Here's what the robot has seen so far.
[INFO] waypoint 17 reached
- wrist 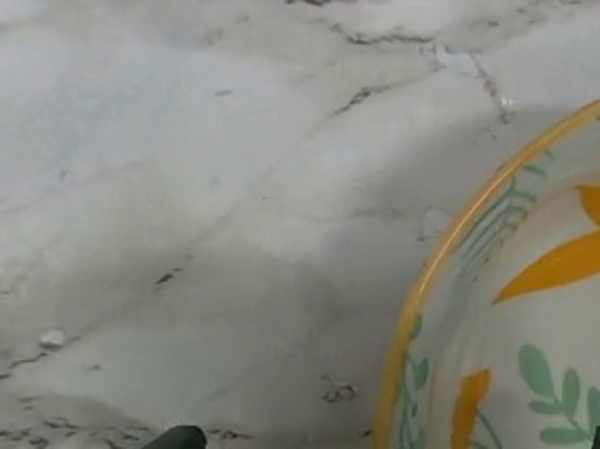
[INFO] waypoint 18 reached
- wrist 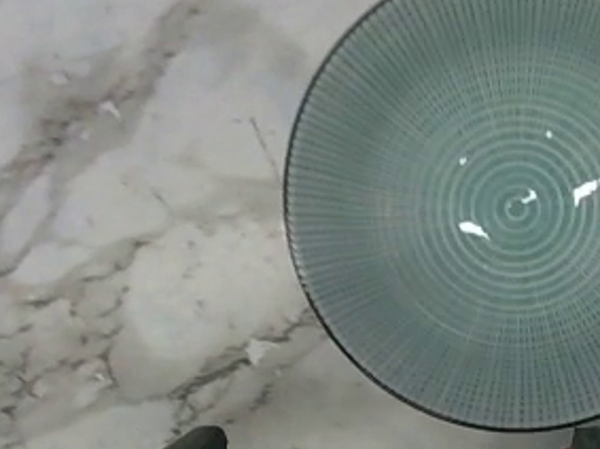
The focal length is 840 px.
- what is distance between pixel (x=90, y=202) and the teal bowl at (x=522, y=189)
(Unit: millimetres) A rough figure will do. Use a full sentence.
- Pixel (x=90, y=202) and the teal bowl at (x=522, y=189) sit about 142 millimeters from each other.
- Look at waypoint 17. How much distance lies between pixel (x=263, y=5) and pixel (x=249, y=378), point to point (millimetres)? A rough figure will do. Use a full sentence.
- As the crow flies, pixel (x=263, y=5) to pixel (x=249, y=378) is 75 millimeters.
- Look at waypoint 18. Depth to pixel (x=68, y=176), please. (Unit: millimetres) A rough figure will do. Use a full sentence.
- The camera's distance to pixel (x=68, y=176) comes out to 294 millimeters.
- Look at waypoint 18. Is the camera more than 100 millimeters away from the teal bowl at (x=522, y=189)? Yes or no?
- Yes.
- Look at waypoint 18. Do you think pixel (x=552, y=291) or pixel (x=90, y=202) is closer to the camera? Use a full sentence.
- Depth-wise, of pixel (x=552, y=291) and pixel (x=90, y=202), the nearer is pixel (x=552, y=291).
